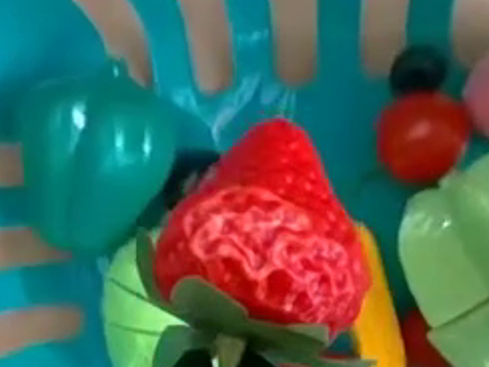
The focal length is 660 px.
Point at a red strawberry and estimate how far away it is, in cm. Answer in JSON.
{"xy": [257, 235], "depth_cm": 10.3}
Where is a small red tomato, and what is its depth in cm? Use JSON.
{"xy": [425, 125], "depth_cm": 18.5}
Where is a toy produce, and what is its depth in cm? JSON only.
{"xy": [97, 123], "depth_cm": 18.3}
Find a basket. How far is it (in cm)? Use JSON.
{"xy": [257, 5], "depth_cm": 18.9}
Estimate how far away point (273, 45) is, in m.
0.20
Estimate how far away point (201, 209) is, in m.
0.11
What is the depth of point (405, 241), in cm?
17.8
